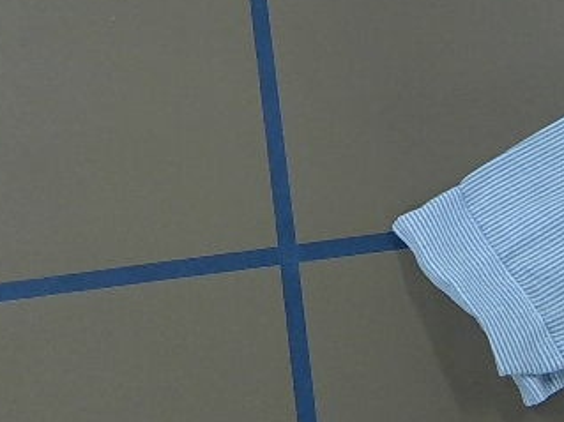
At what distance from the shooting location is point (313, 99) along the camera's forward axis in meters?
0.46

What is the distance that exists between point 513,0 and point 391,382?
0.22 m

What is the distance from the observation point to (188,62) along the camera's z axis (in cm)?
46.8

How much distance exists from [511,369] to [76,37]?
0.987 feet

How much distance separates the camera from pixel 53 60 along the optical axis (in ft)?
1.56

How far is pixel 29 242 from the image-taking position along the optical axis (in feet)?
1.50

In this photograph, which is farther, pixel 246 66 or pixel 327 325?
pixel 246 66

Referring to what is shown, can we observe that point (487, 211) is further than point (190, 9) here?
No

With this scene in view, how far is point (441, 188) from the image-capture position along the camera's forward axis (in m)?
0.44

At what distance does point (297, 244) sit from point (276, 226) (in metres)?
0.01

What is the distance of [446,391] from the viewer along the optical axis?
42.4 cm

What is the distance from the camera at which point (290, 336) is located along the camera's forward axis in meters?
0.44

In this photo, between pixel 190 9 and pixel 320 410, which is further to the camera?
pixel 190 9

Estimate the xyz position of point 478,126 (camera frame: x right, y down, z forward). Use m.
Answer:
(0.107, -0.046, 0.445)

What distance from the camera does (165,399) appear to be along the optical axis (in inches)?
17.20

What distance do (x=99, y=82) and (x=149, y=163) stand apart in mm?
57

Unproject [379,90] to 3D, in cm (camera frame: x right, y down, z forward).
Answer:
(5.4, -6.7, 45.4)

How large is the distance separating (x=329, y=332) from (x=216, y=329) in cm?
6.0

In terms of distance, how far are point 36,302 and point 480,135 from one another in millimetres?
257

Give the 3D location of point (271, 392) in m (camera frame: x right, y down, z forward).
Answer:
(-0.005, 0.093, 0.432)

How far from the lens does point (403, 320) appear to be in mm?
432
